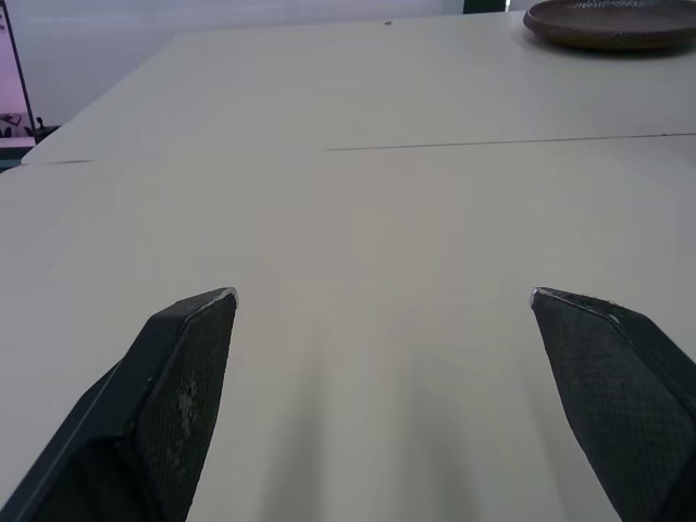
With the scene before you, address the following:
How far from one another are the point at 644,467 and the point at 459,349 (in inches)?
3.81

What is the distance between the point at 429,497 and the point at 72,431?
10.1 centimetres

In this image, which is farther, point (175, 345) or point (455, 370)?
point (455, 370)

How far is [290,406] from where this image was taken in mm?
149

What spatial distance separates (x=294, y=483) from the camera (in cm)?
12.9

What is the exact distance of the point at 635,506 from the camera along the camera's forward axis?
0.07m

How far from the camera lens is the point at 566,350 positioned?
0.278 feet

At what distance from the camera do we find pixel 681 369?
0.06 metres

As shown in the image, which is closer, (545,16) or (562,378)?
(562,378)

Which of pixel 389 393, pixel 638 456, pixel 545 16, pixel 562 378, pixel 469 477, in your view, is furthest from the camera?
pixel 545 16

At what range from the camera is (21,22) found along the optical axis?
700 millimetres

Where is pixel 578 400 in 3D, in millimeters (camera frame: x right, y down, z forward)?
(44, 27, 81)

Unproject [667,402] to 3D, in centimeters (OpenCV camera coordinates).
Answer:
(4.5, 2.0, 5.9)

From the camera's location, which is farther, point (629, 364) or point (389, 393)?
point (389, 393)

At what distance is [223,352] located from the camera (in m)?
0.09

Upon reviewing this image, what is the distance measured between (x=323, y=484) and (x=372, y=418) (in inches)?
1.05

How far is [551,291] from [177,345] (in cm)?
7.6

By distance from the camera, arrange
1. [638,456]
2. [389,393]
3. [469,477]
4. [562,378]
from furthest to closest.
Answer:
1. [389,393]
2. [469,477]
3. [562,378]
4. [638,456]

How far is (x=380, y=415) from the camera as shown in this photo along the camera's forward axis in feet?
0.48

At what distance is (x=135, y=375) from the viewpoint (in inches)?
2.41

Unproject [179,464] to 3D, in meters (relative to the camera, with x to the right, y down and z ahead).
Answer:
(-0.027, 0.032, 0.067)

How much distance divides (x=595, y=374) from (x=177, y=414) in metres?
0.07
